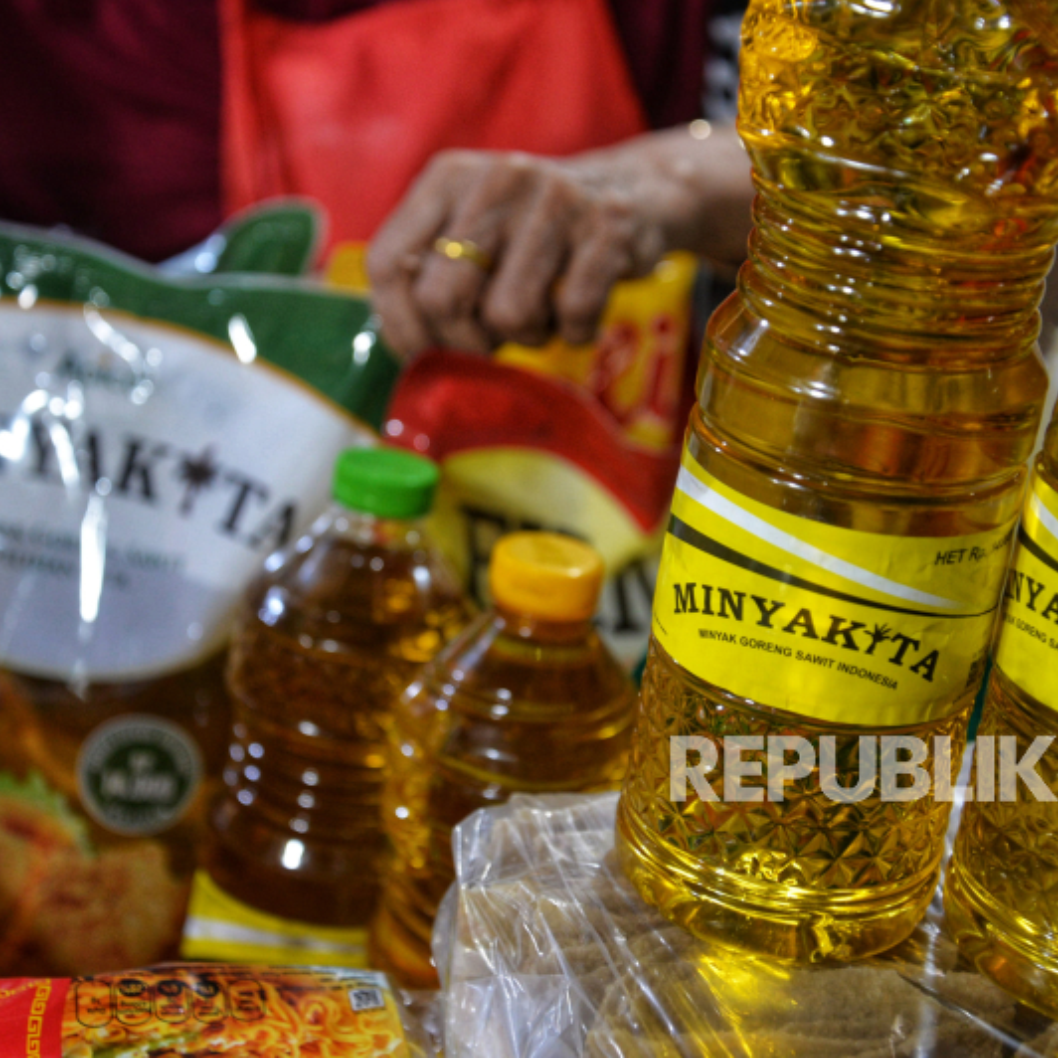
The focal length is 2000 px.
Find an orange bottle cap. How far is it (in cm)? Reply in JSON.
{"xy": [545, 575], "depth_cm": 51.8}
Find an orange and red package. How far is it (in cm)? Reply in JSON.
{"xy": [563, 442], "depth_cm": 65.8}
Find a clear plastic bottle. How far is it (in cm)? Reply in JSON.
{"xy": [323, 718], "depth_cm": 63.3}
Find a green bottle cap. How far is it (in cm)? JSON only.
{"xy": [384, 482], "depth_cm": 56.9}
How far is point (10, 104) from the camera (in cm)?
84.8
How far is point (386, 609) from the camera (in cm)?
62.5
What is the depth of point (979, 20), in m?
0.408
